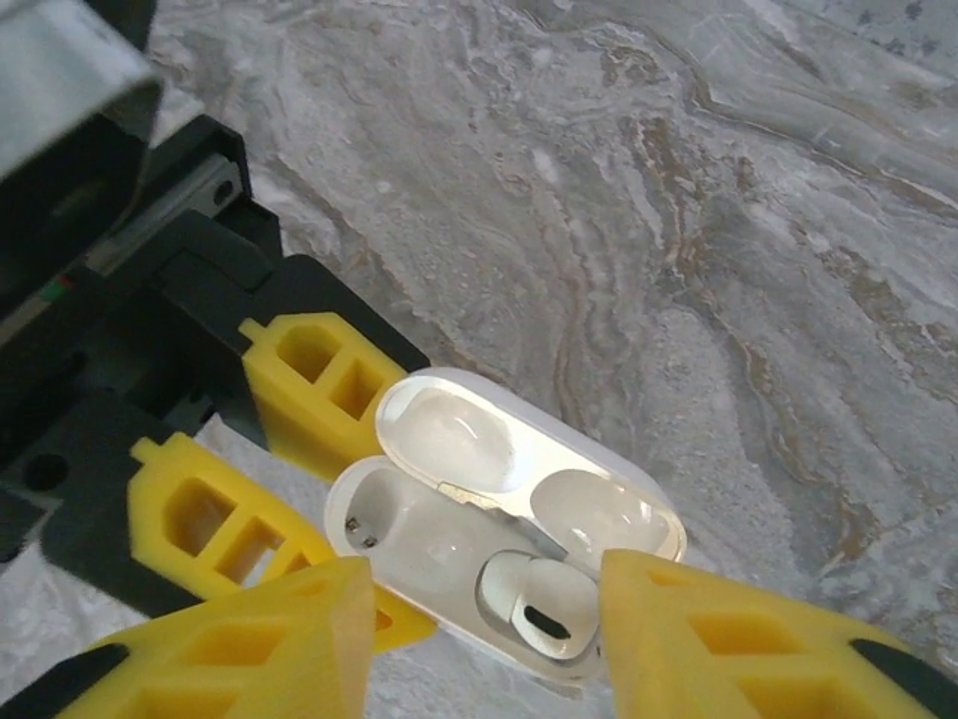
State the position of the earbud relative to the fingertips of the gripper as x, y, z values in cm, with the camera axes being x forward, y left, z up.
(0.2, -0.9, -0.3)
